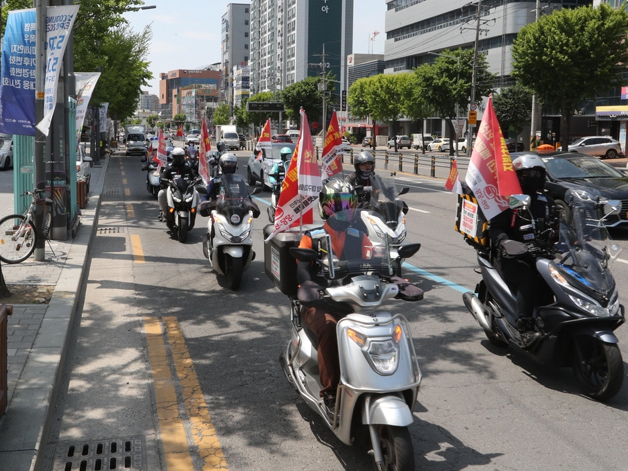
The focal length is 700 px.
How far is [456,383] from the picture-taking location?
5.73m

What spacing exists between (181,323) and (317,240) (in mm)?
3050

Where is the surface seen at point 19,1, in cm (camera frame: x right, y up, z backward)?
(-889, 709, -2127)

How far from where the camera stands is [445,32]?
75.0 m

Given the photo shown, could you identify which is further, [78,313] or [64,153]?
[64,153]

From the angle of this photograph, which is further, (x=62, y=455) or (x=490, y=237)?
(x=490, y=237)

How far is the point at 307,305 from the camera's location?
4.48m

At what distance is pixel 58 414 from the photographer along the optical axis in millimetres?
5102

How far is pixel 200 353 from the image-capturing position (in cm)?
647

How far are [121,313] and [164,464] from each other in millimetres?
3812

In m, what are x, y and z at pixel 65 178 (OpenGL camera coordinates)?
(-4.11, 0.94, -11.65)

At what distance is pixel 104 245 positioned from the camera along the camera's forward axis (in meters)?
12.6

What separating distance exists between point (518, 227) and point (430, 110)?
55389 millimetres

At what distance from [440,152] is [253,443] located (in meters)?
61.0

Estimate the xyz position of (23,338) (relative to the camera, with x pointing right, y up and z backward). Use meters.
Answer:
(-2.61, -0.93, -6.32)

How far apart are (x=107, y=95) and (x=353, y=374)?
38.6 meters

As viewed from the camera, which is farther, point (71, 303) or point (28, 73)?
point (28, 73)

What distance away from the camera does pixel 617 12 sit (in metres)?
40.6

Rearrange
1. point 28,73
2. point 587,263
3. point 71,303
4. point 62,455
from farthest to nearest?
point 28,73, point 71,303, point 587,263, point 62,455

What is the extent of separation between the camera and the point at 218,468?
14.1 feet

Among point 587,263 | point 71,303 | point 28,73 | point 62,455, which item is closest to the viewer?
point 62,455

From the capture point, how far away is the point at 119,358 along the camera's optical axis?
6.38 m

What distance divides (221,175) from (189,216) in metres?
3.11
